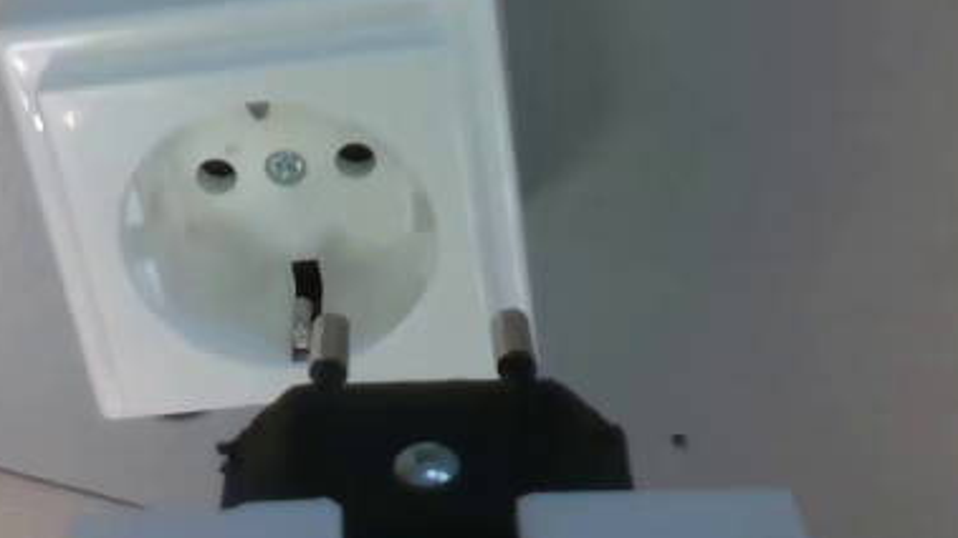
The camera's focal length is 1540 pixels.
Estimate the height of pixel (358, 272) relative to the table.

It's 37 mm up.

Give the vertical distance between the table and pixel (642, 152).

It's 0 mm up.

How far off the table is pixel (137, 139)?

It's 48 mm up.

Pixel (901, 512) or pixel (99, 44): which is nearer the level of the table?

It's pixel (901, 512).

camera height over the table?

The camera is at 212 mm.

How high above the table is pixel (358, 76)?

Its height is 49 mm.

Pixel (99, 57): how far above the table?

It's 45 mm up.

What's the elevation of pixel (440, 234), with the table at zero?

It's 49 mm up.

